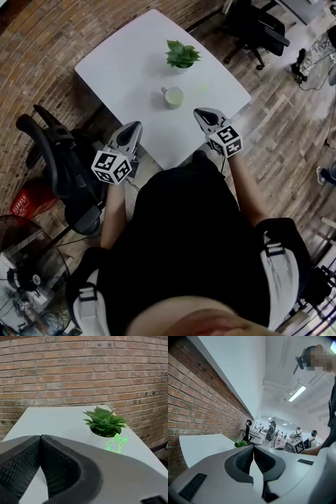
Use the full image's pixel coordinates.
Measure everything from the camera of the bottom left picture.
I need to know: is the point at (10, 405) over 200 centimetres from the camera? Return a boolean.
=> false
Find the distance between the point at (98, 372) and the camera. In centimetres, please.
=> 79.9 centimetres from the camera.
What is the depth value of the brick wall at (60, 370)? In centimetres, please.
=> Somewhere near 70.7 centimetres.
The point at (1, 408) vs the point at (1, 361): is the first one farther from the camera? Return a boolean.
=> true
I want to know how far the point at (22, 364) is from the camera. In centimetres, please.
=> Somewhere near 59.9 centimetres.
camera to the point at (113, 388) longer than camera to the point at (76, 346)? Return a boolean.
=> true
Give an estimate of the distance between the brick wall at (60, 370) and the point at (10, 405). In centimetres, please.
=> That's roughly 50.1 centimetres.
